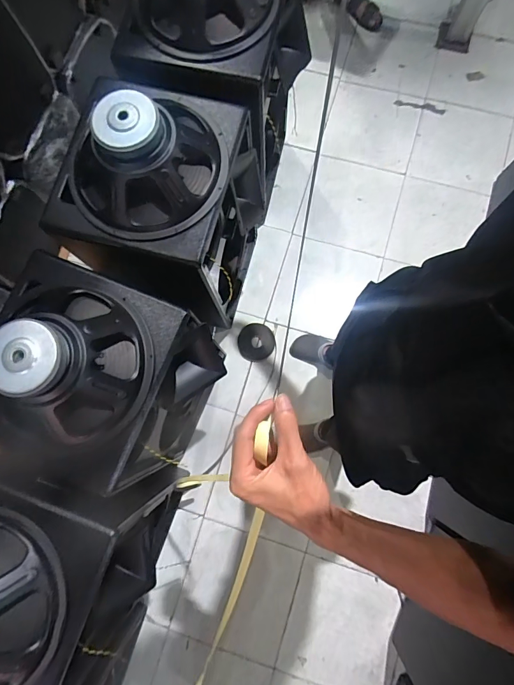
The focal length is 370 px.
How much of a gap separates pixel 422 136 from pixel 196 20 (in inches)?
44.96

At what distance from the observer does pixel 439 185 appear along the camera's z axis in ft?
5.150

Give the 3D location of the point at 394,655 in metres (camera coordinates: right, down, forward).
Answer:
(0.467, 1.065, 1.249)

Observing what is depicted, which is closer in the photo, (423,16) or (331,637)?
(331,637)

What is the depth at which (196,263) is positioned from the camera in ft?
2.722

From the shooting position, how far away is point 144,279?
3.960 ft

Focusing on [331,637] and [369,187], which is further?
[369,187]

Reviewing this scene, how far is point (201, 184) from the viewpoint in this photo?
84.8cm

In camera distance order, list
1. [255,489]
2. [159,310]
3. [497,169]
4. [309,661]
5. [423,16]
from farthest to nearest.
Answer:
[423,16] > [497,169] > [309,661] > [159,310] > [255,489]

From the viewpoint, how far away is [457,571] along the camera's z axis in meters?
0.343

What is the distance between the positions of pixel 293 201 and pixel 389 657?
5.643ft

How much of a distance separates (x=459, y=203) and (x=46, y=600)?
6.053ft

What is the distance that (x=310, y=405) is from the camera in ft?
4.681

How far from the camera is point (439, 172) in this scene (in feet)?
5.181

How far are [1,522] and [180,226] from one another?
2.314 feet

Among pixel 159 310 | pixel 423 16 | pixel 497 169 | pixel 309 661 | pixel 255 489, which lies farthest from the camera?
pixel 423 16

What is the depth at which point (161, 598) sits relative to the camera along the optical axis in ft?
4.240

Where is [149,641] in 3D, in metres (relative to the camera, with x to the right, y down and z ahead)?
(-0.370, 1.031, 1.266)

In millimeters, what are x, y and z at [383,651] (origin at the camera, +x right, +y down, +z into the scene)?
(433, 1056, 1257)

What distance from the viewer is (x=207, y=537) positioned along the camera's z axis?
4.376 ft

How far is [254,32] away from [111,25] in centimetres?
84.1

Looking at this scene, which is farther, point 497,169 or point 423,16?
point 423,16

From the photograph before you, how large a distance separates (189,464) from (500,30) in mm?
2303
